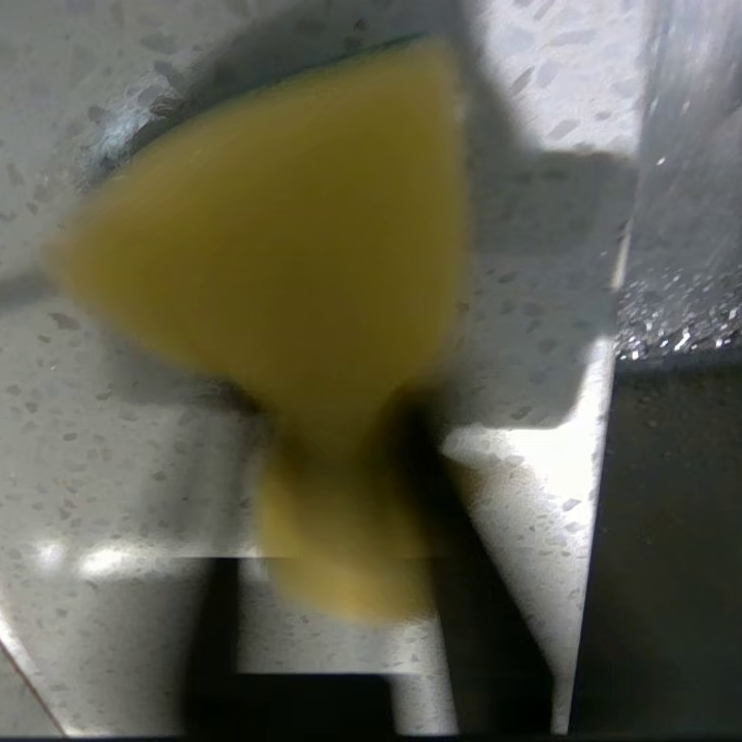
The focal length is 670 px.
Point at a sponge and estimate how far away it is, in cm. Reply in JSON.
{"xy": [259, 250], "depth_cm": 9.6}
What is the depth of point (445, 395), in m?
0.131
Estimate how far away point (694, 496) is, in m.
0.328
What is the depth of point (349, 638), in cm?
15.9
